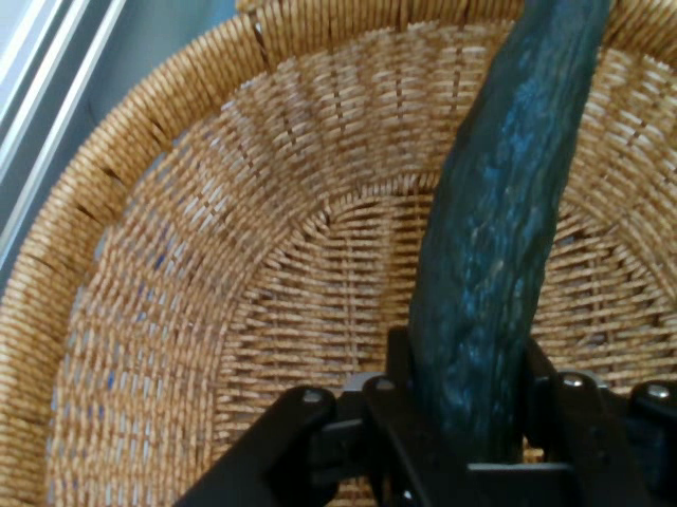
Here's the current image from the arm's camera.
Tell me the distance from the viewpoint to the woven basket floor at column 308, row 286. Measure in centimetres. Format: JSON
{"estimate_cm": 24.7}
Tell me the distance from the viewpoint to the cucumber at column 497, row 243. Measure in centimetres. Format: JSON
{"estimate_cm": 14.9}
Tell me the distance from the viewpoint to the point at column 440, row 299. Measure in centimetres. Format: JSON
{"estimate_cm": 15.3}
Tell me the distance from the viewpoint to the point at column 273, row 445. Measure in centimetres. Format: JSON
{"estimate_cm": 11.7}
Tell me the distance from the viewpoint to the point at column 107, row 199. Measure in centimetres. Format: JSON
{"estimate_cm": 21.0}
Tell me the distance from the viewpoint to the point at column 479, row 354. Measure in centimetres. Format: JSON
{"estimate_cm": 14.9}
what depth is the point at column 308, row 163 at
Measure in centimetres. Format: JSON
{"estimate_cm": 25.0}
